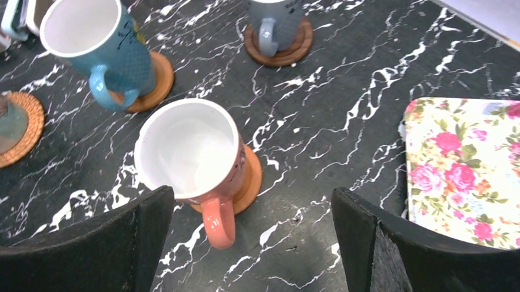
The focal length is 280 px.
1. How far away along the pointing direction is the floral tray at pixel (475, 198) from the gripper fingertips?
Approx. 0.064 m
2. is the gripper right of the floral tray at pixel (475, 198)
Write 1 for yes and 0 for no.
0
